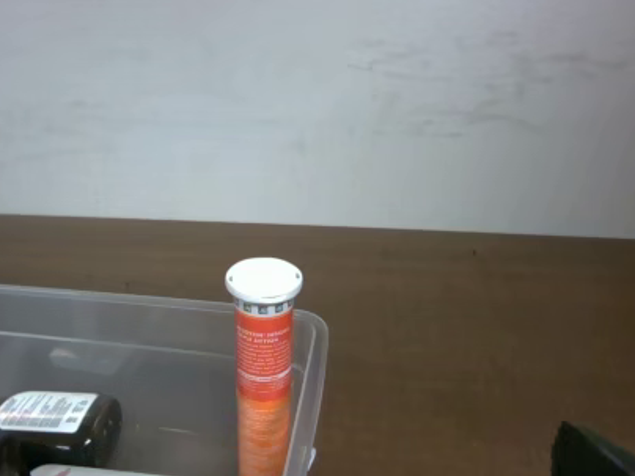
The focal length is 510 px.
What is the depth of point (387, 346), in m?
0.411
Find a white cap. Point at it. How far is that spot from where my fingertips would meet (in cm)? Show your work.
Where the fingertips would meet: at (266, 461), depth ≈ 9.5 cm
White cap: at (263, 277), depth ≈ 23.0 cm
Ahead = object depth - fingertip depth = 23.0 - 9.5 = 13.5 cm
Right of the fingertips ≈ -0.2 cm
Down from the fingertips ≈ -3.4 cm
Straight-line distance = √(ahead² + right² + down²) = √(13.5² + (-0.2)² + (-3.4)²) = 13.9 cm
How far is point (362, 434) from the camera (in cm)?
33.0
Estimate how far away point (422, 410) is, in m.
0.347
